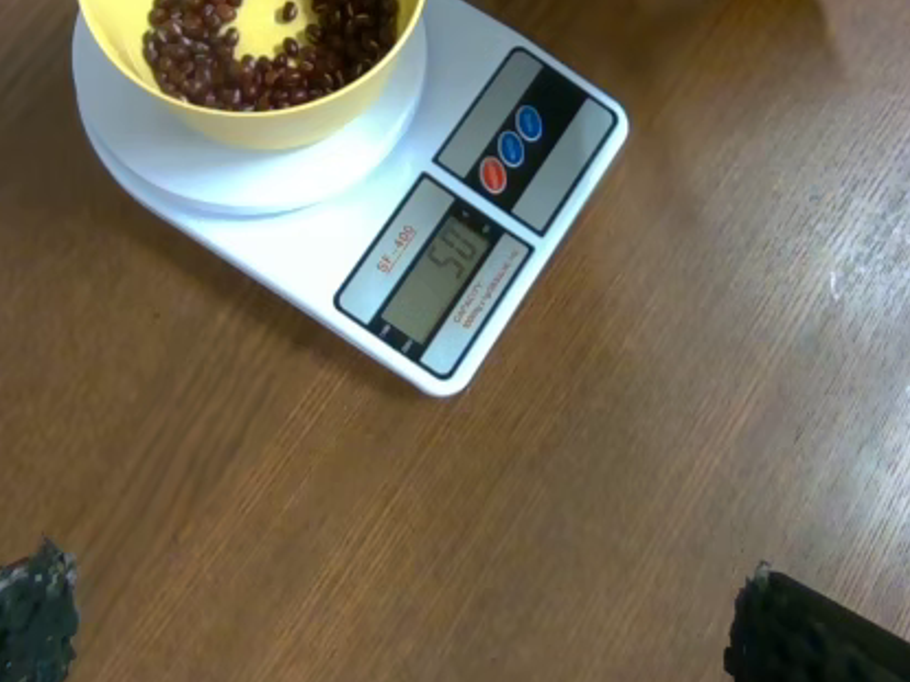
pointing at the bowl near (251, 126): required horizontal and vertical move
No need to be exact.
Left: 5 cm, up: 4 cm

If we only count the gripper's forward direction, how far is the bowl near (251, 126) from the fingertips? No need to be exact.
17 cm

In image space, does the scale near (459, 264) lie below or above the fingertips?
Above

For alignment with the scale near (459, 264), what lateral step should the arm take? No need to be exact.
Right: 2 cm

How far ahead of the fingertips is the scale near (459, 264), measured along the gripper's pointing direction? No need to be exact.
21 cm

